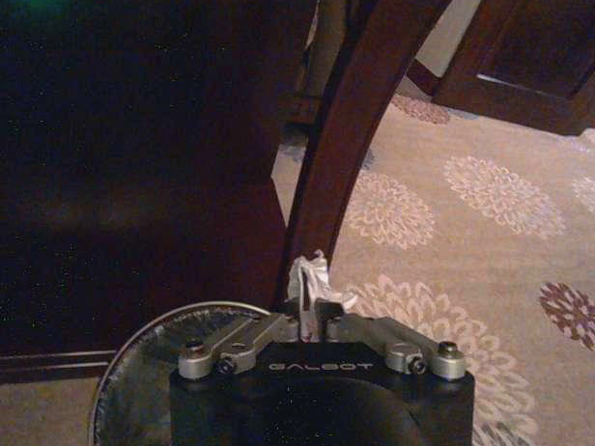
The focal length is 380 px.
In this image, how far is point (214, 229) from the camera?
30.15 inches

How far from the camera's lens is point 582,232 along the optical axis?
127.1cm

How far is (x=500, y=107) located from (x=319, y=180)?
68.96 inches

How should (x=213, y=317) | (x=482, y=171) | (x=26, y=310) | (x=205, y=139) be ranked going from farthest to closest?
1. (x=482, y=171)
2. (x=205, y=139)
3. (x=26, y=310)
4. (x=213, y=317)

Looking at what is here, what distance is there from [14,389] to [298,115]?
98.1 centimetres

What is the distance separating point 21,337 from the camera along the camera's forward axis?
21.70 inches

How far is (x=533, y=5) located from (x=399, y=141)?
0.851 metres

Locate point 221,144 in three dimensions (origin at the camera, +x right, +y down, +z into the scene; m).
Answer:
(-0.156, -0.162, 0.775)

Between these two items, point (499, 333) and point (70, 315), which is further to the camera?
point (499, 333)

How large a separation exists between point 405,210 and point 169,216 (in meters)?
0.661

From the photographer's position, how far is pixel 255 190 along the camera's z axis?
878 mm

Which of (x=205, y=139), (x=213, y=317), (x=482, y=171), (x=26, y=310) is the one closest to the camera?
(x=213, y=317)

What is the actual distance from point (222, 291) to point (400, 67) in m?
0.465

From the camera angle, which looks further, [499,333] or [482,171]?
[482,171]

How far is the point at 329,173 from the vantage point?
1.543 feet

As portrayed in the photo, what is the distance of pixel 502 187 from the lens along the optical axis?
1.362 meters

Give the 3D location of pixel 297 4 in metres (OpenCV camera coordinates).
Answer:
(0.001, -0.373, 0.639)

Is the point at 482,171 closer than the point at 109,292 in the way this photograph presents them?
No

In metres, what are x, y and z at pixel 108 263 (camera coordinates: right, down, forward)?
(-0.335, 0.071, 0.660)

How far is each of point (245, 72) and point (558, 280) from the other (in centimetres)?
97.6

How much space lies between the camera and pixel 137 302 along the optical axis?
0.621 m

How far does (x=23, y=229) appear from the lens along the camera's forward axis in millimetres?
640

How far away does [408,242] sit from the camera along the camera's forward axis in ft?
3.247
